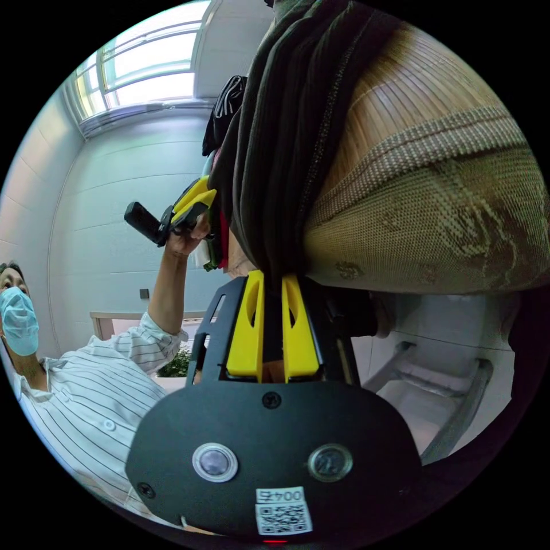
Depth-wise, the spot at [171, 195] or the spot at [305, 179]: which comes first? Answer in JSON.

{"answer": "spot at [305, 179]"}

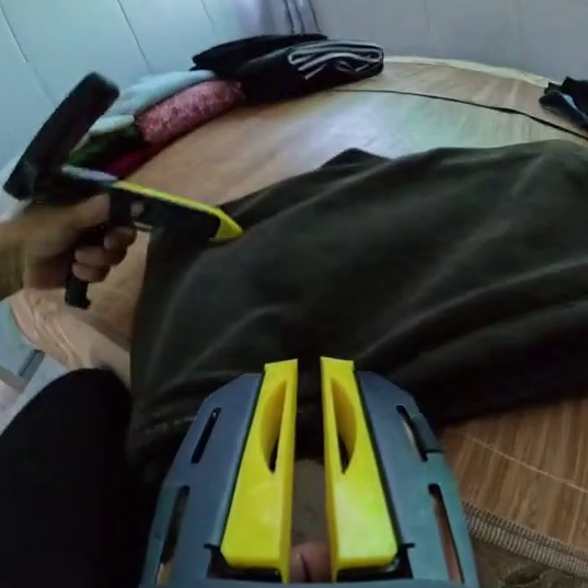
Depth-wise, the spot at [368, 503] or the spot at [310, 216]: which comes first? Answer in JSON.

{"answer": "spot at [368, 503]"}

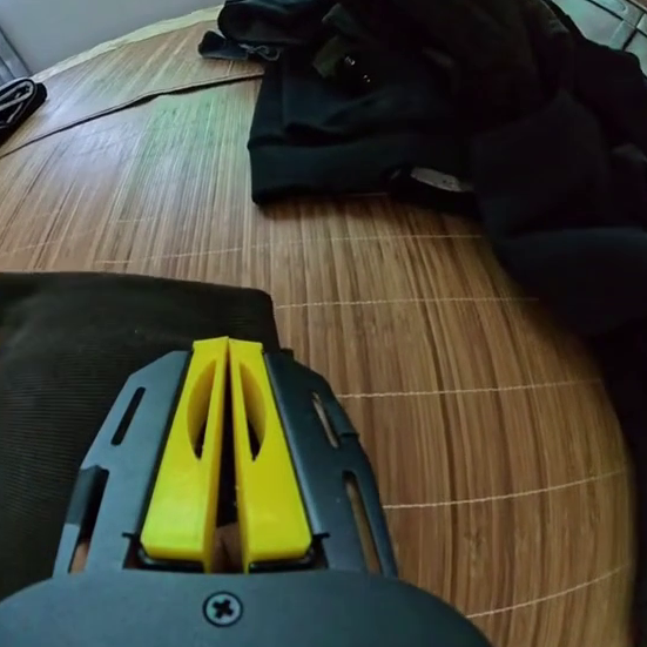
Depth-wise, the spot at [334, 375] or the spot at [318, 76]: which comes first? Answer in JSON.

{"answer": "spot at [334, 375]"}

